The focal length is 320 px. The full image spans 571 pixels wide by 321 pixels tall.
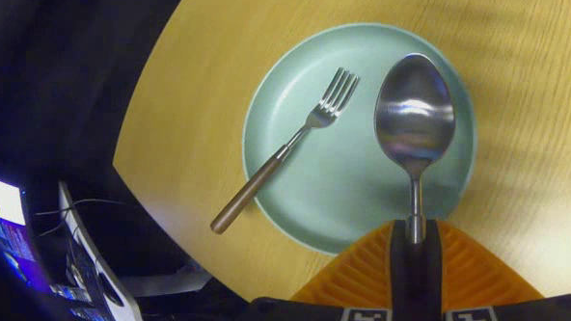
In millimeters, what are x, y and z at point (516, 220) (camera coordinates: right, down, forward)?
(157, 58, 181)

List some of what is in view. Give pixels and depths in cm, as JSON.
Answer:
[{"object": "pale green plate", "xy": [296, 200], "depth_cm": 28.4}, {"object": "desk", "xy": [566, 61], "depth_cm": 15.6}, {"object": "fork", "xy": [286, 147], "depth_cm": 27.7}, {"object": "spoon", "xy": [415, 119], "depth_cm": 14.3}]

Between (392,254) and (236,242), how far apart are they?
25.6 cm

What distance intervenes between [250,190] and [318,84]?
0.124 metres

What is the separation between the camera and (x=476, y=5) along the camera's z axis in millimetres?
201

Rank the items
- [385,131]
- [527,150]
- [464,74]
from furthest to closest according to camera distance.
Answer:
[464,74], [527,150], [385,131]

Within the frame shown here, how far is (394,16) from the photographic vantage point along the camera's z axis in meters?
0.248

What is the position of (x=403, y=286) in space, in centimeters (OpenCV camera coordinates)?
(3.3, 4.9, 9.3)

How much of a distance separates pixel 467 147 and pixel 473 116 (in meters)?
0.026

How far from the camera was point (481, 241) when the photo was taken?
0.642 ft

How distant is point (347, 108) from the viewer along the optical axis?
26.0 cm

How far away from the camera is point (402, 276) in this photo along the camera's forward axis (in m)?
0.098

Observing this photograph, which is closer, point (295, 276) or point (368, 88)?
point (368, 88)

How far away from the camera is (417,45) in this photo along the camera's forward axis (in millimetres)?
213

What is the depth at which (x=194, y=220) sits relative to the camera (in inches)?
15.29

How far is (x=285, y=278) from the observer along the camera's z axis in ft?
0.995

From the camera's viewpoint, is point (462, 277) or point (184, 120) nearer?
point (462, 277)

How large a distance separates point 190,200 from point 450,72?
34.0 centimetres
